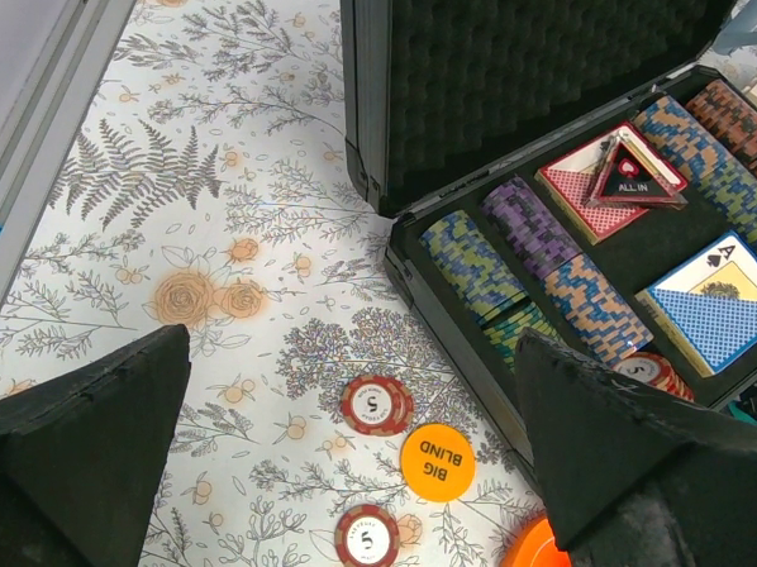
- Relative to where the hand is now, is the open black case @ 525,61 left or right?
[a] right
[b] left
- a
